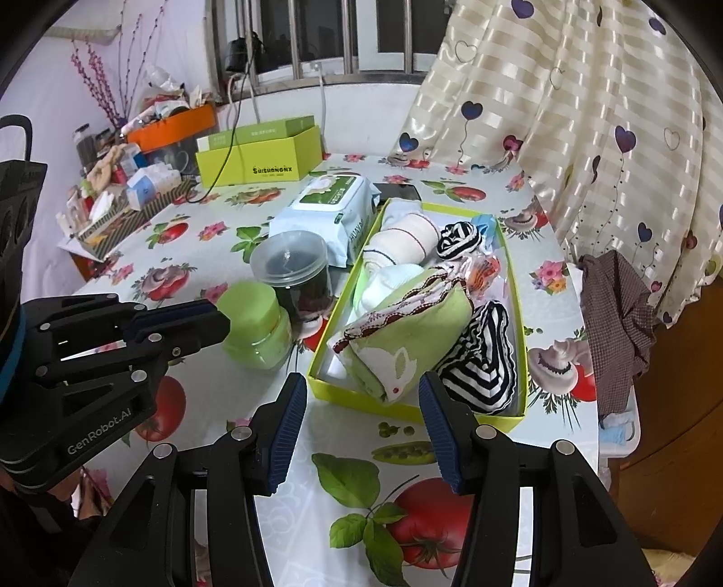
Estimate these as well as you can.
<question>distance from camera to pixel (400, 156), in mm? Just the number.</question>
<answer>582</answer>
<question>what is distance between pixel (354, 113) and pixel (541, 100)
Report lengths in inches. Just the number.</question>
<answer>16.7</answer>
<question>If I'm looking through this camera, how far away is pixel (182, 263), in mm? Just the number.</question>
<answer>339</answer>
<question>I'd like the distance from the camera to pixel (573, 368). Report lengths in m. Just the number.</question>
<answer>0.197</answer>
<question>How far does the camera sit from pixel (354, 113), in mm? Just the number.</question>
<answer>543</answer>
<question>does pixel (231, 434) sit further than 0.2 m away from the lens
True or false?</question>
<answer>false</answer>
